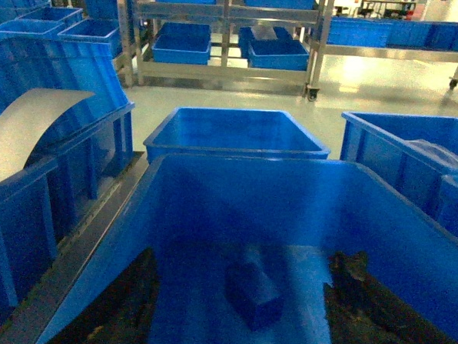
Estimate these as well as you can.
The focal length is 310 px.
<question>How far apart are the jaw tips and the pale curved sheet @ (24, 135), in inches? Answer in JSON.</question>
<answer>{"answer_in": 16.5}</answer>
